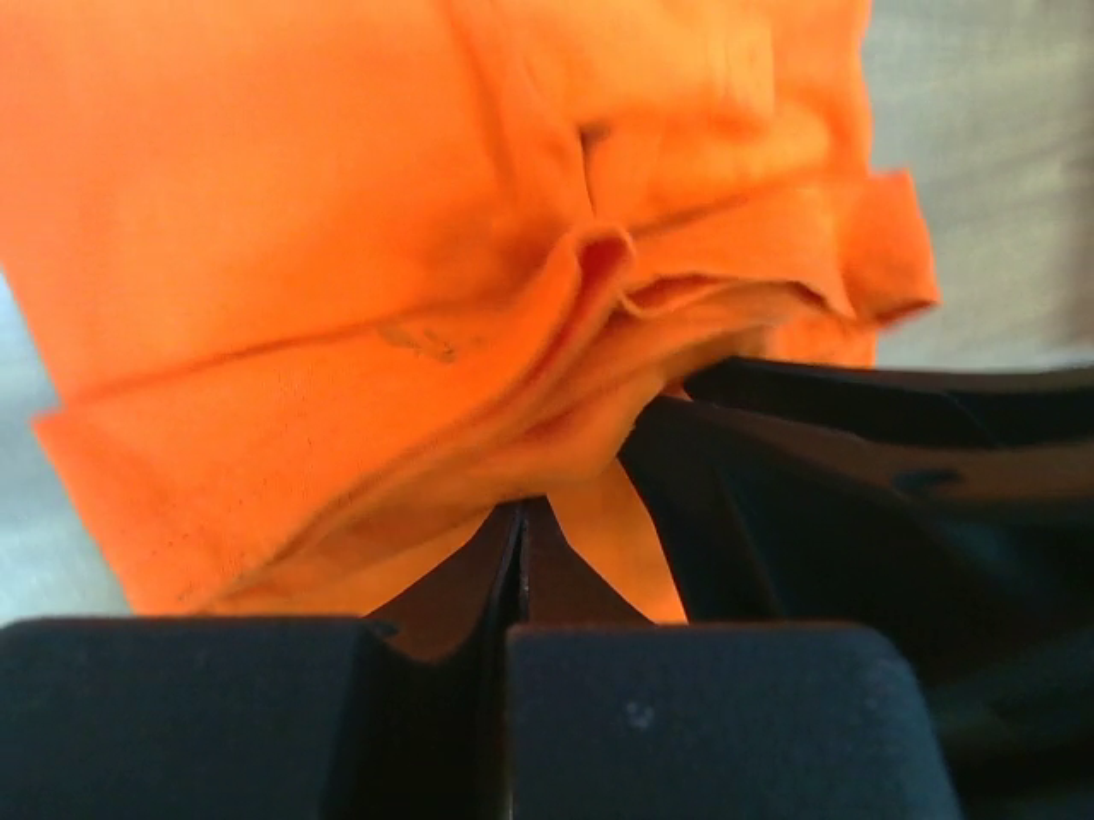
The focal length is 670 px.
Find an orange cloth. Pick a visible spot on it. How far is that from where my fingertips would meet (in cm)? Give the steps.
Where the fingertips would meet: at (522, 502), depth ≈ 14.9 cm
Orange cloth: at (363, 265), depth ≈ 14.5 cm
Forward = object depth − fingertip depth = 14.5 − 14.9 = -0.4 cm
Right of the fingertips ≈ -3.4 cm
Down from the fingertips ≈ -5.2 cm
Total distance = √(forward² + right² + down²) = √((-0.4)² + (-3.4)² + (-5.2)²) = 6.2 cm
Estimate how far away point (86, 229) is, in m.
0.12
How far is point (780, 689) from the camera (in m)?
0.03
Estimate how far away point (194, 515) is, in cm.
12.7
